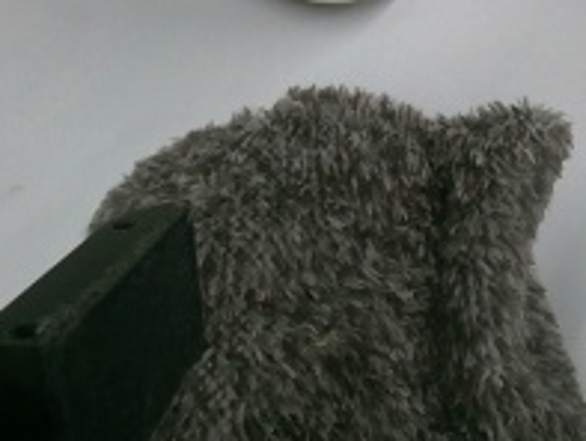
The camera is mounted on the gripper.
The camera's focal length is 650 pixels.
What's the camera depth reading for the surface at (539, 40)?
From the lens, the surface at (539, 40) is about 20.7 cm away.
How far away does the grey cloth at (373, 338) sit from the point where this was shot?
In camera coordinates, the grey cloth at (373, 338) has a depth of 14.1 cm.
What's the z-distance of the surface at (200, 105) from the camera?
In camera coordinates, the surface at (200, 105) has a depth of 21.3 cm.
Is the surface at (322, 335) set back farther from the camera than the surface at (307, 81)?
No
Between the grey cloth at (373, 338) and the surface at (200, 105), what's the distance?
The estimated distance from the surface at (200, 105) to the grey cloth at (373, 338) is 10.6 cm.
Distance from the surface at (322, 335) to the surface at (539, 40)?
The distance from the surface at (539, 40) to the surface at (322, 335) is 13.6 cm.
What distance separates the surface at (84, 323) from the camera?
The surface at (84, 323) is at a depth of 7.0 cm.
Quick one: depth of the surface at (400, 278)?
Along the camera's viewing axis, the surface at (400, 278) is 15.0 cm out.
